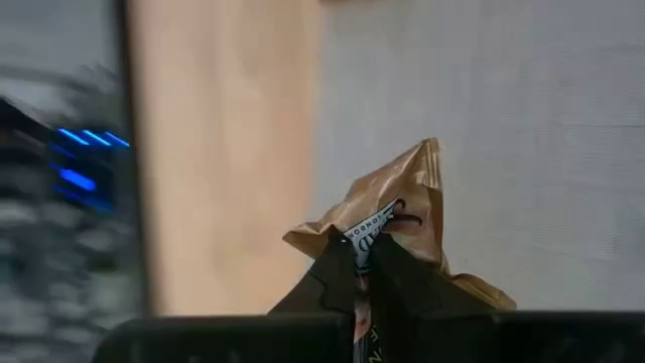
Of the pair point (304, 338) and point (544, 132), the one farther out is point (544, 132).
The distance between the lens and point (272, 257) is 24.8 cm.
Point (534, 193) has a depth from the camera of 14.6 cm.
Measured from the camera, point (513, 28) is 14.9 cm away.
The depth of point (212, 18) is 28.3 cm.
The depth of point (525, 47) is 14.7 cm.
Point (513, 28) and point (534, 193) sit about 7.6 cm from each other.
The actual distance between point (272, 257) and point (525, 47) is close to 20.3 cm.
